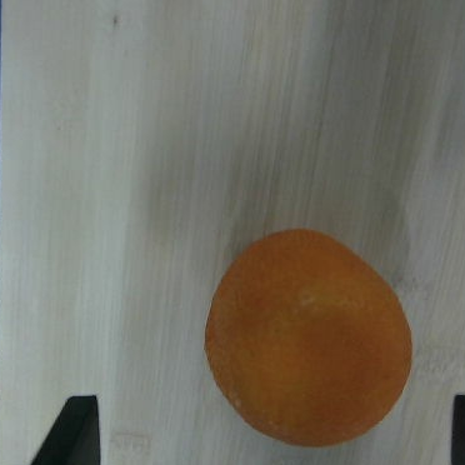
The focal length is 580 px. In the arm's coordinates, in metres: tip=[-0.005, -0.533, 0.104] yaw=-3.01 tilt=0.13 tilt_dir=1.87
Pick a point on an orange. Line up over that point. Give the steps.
Orange: pixel (306, 336)
Going straight down, the gripper lands at: (263, 362)
Gap right in the picture ≈ 0.013 m
Gap up in the picture ≈ 0.008 m
Picture right, in the arm's axes = (cos(yaw), sin(yaw)) = (cos(-3.01), sin(-3.01)) = (-0.991, -0.131)
Picture up, in the arm's axes = (-sin(yaw), cos(yaw)) = (0.131, -0.991)
Move = gap right × picture right + gap up × picture up = 0.013 × (-0.991, -0.131) + 0.008 × (0.131, -0.991) = (-0.012, -0.010) m
Target = tip + move = (-0.005, -0.533) + (-0.012, -0.010) = (-0.017, -0.543) m
Distance to move = √((-0.012)² + (-0.010)²) = 0.016 m
Lined up to begin with (within 0.02 m)? 0.016 < 0.02, so yes
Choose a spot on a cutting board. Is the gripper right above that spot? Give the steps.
Cutting board: pixel (135, 150)
Going straight down, the gripper lands at: (263, 362)
Gap right in the picture ≈ -0.047 m
Gap up in the picture ≈ 0.060 m
Picture right, in the arm's axes = (cos(yaw), sin(yaw)) = (cos(-3.01), sin(-3.01)) = (-0.991, -0.131)
Picture up, in the arm's axes = (-sin(yaw), cos(yaw)) = (0.131, -0.991)
Move = gap right × picture right + gap up × picture up = -0.047 × (-0.991, -0.131) + 0.060 × (0.131, -0.991) = (0.054, -0.053) m
Target = tip + move = (-0.005, -0.533) + (0.054, -0.053) = (0.049, -0.586) m
Distance to move = √(0.054² + (-0.053)²) = 0.076 m
Lined up (within 0.02 m)? 0.076 ≥ 0.02, so no
